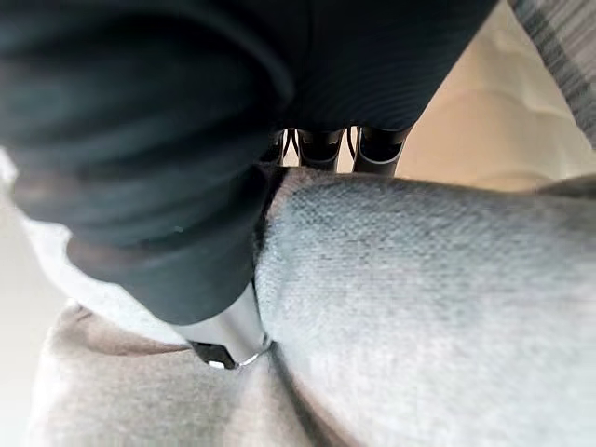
Prompt: Compared to the surface at (365, 60), how much farther from the lens is the surface at (171, 430)? Give it in centimeters.
Response: 2.2 centimeters.

Prompt: Compared to the surface at (399, 412), how much farther from the lens is the surface at (550, 150)? Give it in centimeters.
Response: 43.5 centimeters.

Prompt: how far is the surface at (190, 335) from the surface at (365, 60) in real life
Give it in centimeters.
Response: 8.0 centimeters.

